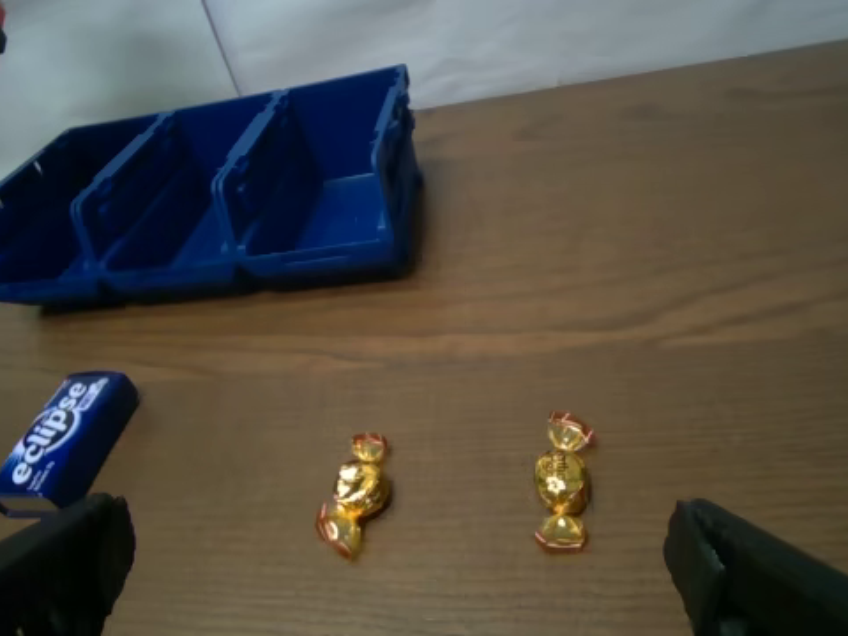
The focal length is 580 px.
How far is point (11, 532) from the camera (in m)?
0.280
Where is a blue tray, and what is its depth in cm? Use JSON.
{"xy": [253, 188], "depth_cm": 37.0}
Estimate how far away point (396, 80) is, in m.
0.394
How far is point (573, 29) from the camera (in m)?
0.499
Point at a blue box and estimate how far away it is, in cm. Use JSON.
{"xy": [48, 470], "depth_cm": 27.3}
